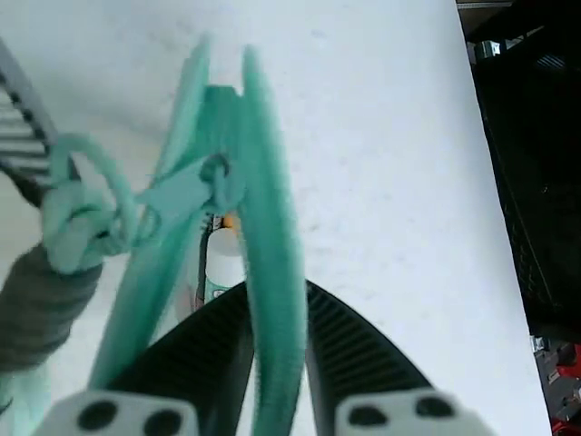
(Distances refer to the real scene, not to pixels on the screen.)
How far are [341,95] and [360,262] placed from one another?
147 millimetres

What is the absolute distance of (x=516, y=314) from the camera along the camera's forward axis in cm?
45.4

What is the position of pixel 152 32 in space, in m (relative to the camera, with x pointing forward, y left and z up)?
(0.282, 0.101, 0.128)

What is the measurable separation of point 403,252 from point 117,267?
24.4 cm

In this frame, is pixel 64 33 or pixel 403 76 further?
pixel 403 76

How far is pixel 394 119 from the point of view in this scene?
0.389m

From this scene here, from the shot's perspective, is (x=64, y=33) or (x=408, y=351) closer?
(x=64, y=33)

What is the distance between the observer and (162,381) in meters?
0.086

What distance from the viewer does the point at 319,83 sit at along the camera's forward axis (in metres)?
0.350

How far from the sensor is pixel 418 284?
385 mm

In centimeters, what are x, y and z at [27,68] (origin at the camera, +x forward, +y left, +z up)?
(24.2, 16.1, 8.9)

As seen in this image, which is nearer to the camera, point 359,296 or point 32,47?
point 32,47

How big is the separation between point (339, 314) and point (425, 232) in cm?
30.2

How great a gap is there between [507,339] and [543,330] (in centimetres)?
24.1

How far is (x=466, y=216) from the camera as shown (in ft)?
1.404

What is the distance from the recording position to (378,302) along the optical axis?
359 millimetres

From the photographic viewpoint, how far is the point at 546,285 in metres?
0.606
